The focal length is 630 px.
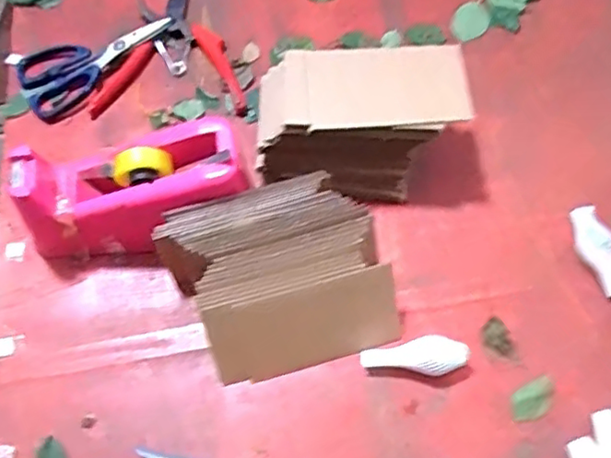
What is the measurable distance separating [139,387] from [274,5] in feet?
1.444

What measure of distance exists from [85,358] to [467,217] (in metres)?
0.379

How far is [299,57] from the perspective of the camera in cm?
56.7

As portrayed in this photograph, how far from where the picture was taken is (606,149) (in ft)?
2.144

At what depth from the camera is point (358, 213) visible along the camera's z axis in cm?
52.7

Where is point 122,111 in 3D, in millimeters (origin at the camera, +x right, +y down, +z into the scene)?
(-205, -131, 701)

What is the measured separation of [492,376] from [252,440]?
0.700ft

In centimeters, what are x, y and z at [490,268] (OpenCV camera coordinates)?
(17.4, 3.7, 58.6)

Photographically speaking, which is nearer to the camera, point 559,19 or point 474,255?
point 474,255

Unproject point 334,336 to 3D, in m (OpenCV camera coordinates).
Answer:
(0.025, 0.093, 0.537)

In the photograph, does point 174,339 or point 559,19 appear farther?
point 559,19

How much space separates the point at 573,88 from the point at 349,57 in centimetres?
27.5

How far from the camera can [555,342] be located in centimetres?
55.6

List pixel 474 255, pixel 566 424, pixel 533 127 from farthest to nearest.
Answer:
pixel 533 127, pixel 474 255, pixel 566 424

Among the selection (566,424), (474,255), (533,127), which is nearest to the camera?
(566,424)

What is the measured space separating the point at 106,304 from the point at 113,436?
0.123 m

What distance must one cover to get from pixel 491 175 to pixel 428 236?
0.095 meters

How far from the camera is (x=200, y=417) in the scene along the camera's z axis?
1.746ft

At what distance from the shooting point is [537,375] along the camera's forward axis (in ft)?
1.780

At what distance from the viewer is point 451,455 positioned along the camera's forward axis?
0.518 metres

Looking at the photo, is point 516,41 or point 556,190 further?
point 516,41

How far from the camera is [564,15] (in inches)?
27.87

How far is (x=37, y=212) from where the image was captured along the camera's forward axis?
58.7 centimetres
